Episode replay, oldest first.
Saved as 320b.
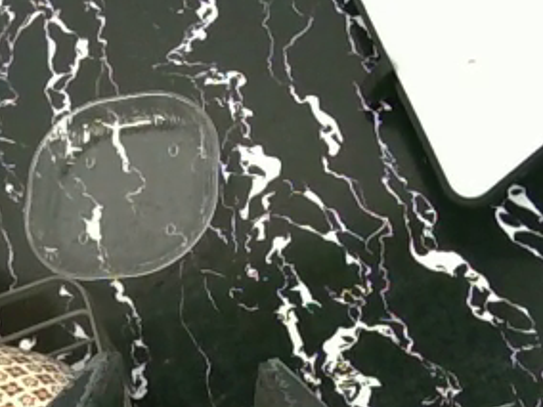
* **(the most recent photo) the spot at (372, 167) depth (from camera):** 20.2 inches
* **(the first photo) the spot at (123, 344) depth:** 19.1 inches
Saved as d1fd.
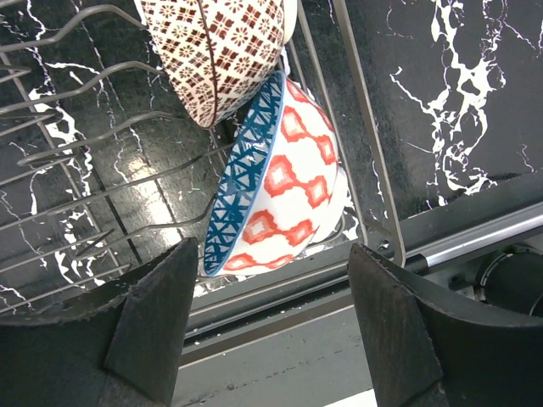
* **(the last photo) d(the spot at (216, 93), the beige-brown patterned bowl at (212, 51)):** 0.8 inches
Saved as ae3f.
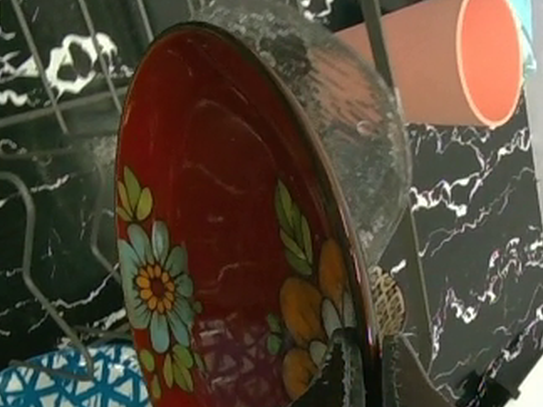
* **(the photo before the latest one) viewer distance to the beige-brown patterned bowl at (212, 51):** 5.2 inches
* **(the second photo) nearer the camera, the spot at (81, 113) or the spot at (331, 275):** the spot at (81, 113)
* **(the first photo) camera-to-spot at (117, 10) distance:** 24.4 inches
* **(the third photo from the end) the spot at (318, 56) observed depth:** 22.1 inches
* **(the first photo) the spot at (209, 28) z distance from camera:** 23.3 inches
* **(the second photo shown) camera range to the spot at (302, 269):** 11.8 inches
